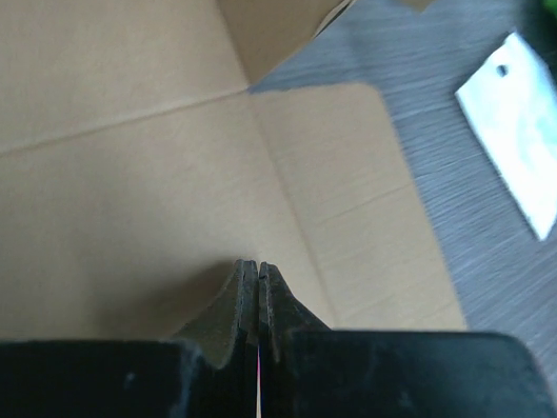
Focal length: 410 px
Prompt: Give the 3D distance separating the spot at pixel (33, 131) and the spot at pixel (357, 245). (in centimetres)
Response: approx. 13.0 centimetres

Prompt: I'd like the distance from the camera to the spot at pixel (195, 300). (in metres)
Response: approx. 0.141 metres

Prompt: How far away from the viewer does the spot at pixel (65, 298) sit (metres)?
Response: approx. 0.122 metres

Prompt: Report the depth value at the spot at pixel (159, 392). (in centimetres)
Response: approx. 3.1 centimetres

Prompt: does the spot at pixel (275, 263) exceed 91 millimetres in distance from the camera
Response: yep

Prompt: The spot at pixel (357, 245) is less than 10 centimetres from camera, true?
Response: nope

